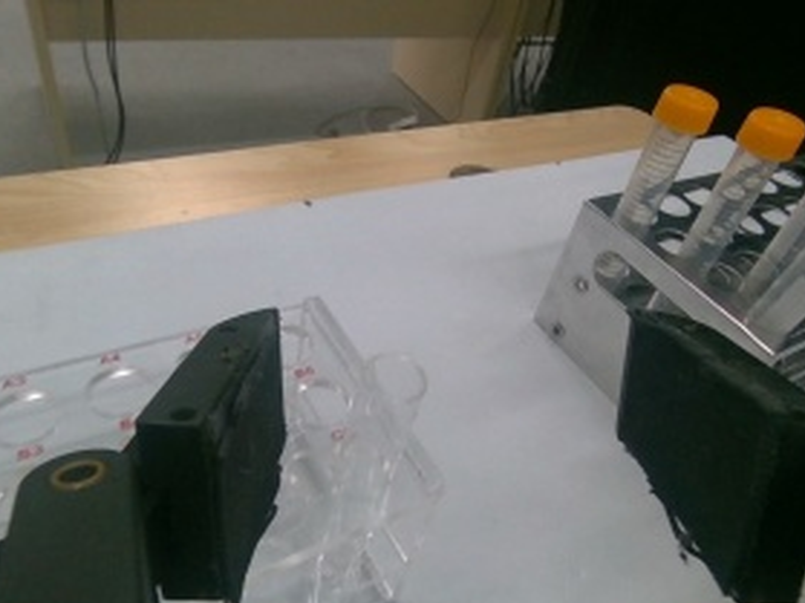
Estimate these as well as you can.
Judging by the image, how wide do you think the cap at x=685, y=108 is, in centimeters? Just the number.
2.2
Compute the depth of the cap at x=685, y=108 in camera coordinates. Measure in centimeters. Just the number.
23.4
